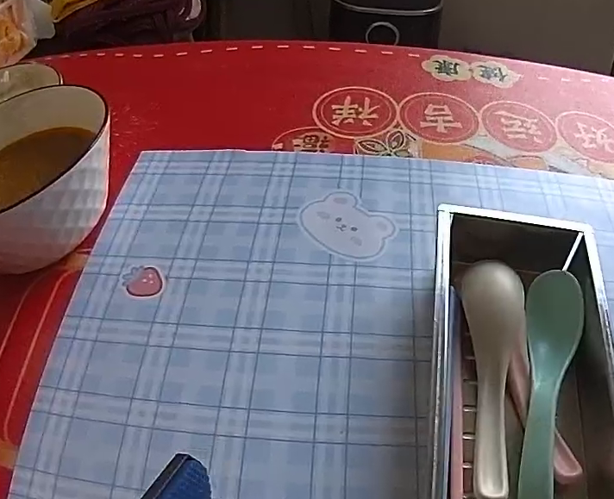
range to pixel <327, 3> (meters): 1.170
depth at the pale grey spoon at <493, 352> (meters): 0.261
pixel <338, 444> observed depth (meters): 0.248
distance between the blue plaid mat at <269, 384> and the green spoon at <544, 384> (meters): 0.143
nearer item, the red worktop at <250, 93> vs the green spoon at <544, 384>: green spoon
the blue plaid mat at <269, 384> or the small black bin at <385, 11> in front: blue plaid mat
